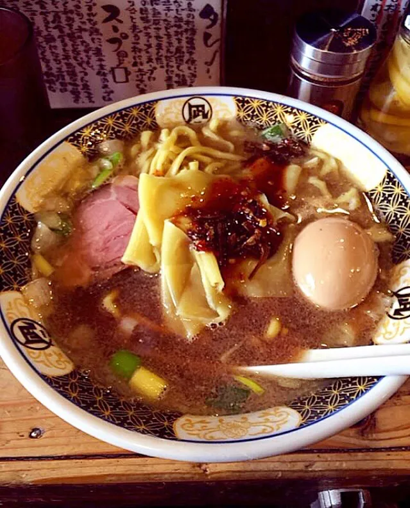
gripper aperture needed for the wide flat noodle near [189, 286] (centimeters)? 3.5
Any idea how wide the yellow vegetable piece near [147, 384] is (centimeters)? 1.4
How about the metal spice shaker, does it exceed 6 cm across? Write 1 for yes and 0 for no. 0
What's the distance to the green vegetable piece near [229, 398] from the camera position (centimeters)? 47.1
